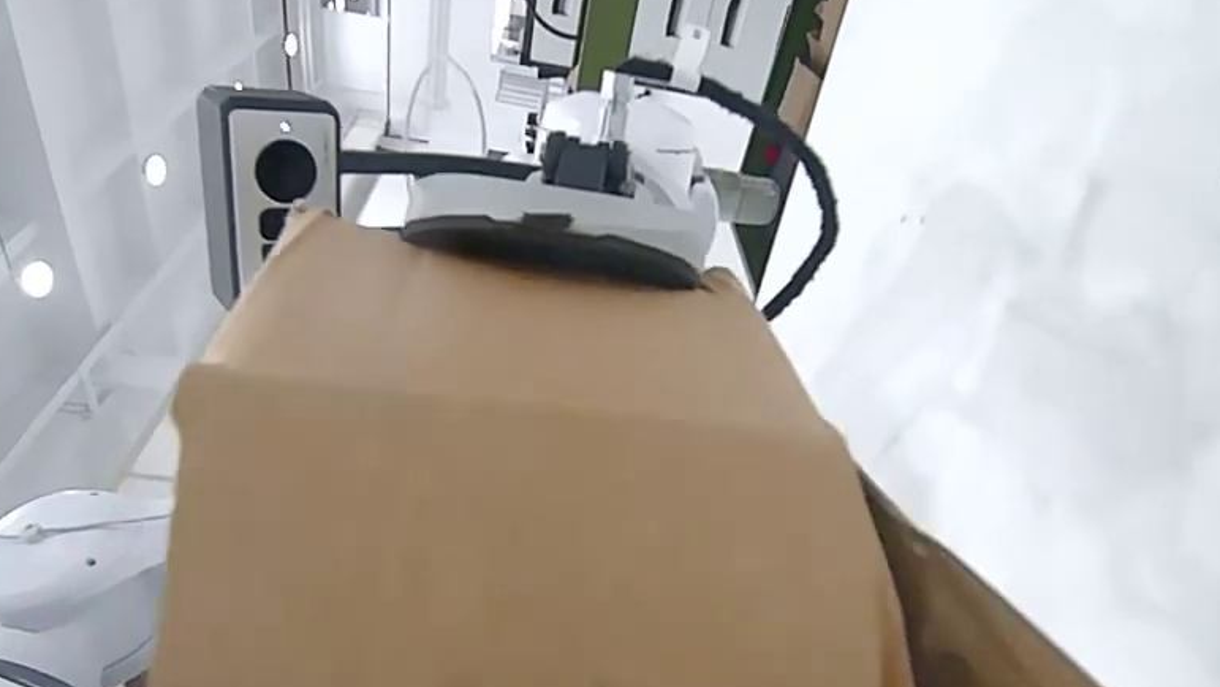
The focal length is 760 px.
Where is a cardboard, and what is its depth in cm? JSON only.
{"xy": [462, 489], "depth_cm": 8.5}
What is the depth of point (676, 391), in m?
0.100
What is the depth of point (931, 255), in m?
0.384
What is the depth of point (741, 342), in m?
0.119
